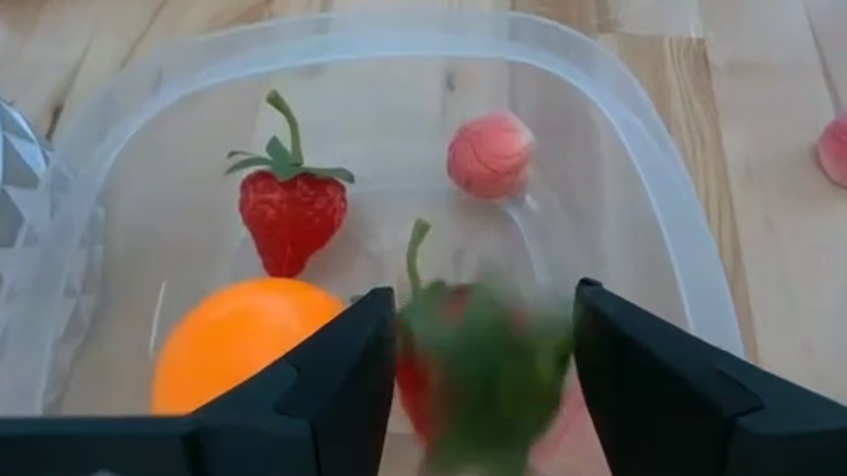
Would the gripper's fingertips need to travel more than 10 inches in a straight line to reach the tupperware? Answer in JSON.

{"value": false}

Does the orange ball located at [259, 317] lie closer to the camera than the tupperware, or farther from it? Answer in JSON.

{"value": "closer"}

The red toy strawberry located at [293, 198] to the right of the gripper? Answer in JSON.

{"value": false}

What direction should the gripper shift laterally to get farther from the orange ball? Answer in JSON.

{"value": "right"}

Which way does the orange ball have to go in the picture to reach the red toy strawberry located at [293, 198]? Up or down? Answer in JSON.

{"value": "up"}

